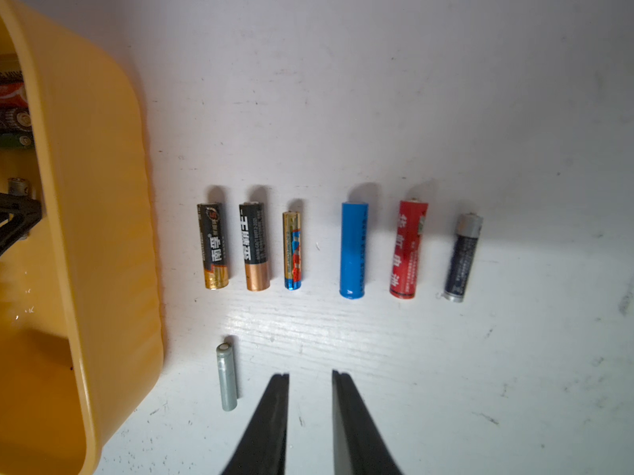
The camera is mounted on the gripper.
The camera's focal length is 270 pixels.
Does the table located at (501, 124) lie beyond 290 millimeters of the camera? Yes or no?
No
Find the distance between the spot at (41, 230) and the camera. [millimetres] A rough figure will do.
187 millimeters
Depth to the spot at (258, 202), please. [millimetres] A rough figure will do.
148 millimeters
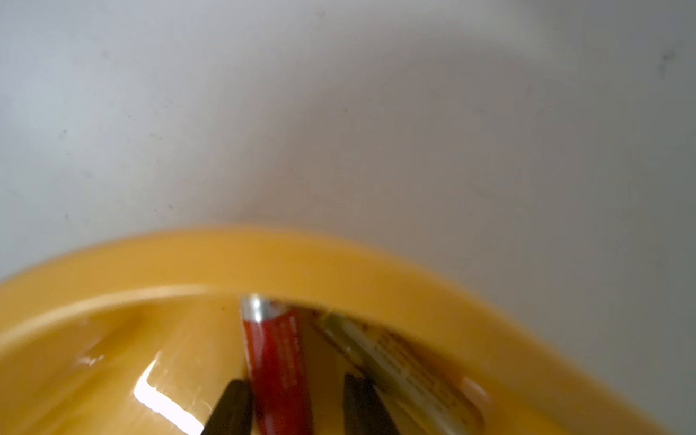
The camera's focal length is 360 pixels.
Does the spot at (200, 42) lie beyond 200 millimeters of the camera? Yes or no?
No
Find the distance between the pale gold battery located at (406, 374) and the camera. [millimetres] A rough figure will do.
92 millimeters
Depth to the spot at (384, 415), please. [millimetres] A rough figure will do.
84 millimeters
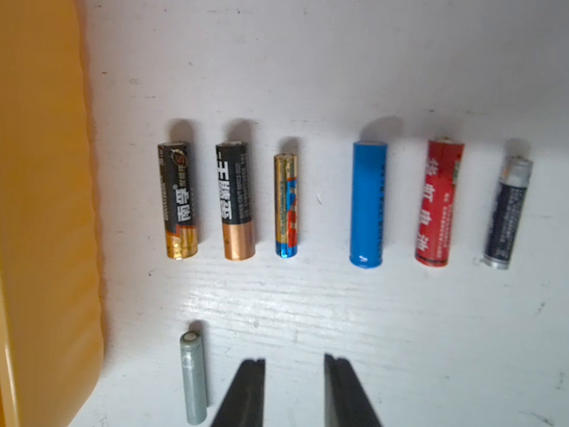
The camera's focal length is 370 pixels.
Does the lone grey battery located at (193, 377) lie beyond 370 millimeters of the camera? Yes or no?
No
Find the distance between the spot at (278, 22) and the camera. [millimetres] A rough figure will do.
146 millimeters
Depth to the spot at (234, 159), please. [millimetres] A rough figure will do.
153 millimeters
